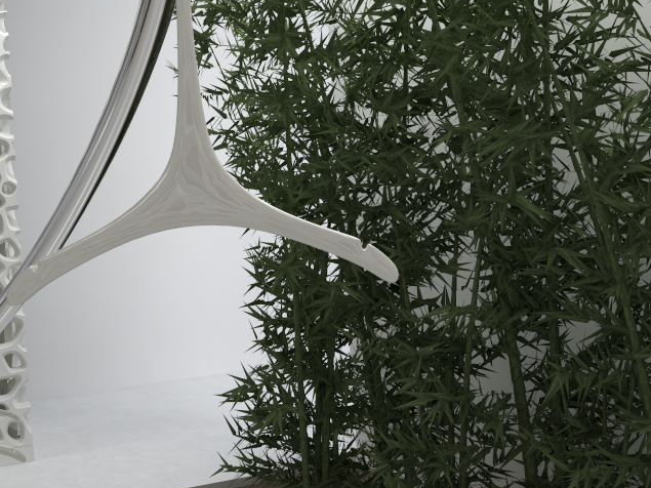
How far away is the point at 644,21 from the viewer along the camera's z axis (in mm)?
3255

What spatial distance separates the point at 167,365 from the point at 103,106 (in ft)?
8.09

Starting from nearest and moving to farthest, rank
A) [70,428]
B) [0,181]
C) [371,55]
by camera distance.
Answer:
[371,55] < [0,181] < [70,428]

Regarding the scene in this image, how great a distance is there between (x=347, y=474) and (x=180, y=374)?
4965 millimetres

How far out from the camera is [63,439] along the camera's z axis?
6.26m

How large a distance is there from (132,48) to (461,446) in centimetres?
197

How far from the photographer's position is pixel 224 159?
28.6 feet

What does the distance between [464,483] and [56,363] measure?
220 inches

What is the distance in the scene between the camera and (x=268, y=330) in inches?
149

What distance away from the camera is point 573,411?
147 inches

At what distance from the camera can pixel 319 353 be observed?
11.9 feet

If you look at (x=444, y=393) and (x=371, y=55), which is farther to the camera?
(x=371, y=55)

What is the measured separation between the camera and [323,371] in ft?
11.9

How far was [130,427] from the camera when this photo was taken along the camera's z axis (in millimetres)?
6533

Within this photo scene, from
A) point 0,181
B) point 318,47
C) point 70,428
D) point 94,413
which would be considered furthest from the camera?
point 94,413

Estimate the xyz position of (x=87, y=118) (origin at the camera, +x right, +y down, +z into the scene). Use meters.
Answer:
(-2.15, -1.14, 8.09)

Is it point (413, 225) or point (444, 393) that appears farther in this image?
point (413, 225)

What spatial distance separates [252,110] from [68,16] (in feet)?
13.9

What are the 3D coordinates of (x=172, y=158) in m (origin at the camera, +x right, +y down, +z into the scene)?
(-0.16, -0.09, 0.95)

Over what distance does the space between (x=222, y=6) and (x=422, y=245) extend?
5.06ft

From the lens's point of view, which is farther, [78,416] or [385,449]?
[78,416]

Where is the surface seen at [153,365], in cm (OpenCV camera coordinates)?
(-159, 112, 837)

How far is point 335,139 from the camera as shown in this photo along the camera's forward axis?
3648 millimetres
